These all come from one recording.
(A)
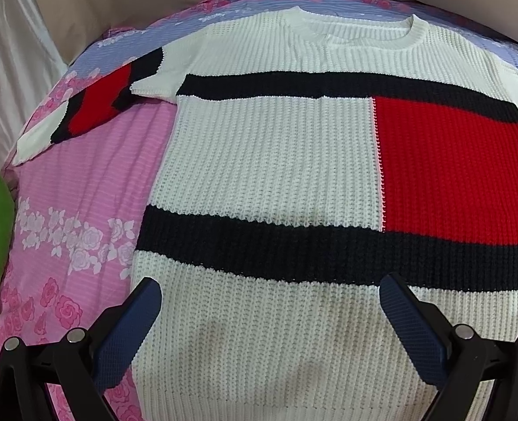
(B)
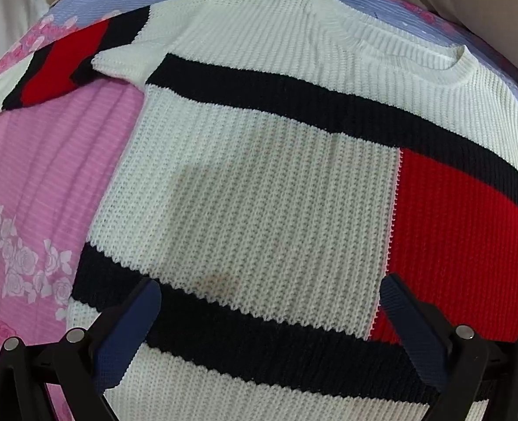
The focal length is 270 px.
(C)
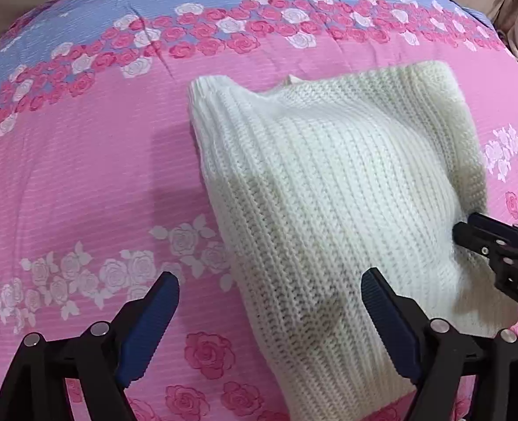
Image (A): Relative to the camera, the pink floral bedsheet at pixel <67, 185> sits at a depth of 30.9 centimetres.
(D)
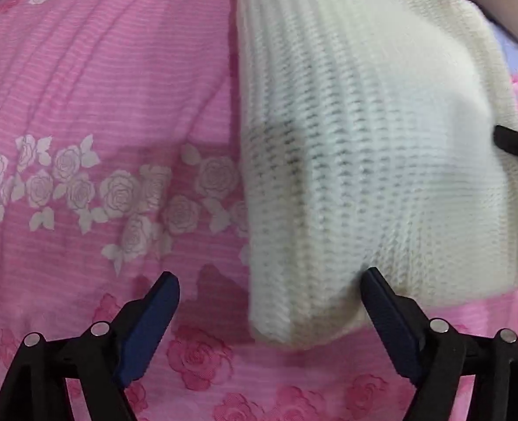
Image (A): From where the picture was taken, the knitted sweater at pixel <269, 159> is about 25.9 centimetres away.
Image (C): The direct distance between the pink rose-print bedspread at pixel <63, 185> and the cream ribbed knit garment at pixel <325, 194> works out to 23.3 centimetres.
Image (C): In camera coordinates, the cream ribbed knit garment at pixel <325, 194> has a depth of 15.0 centimetres.
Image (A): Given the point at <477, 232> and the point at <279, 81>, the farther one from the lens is the point at <279, 81>.
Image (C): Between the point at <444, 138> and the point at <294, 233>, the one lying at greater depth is the point at <444, 138>.
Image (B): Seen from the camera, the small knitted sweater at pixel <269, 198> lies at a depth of 19.7 centimetres.
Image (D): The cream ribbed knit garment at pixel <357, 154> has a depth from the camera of 9.2 centimetres.
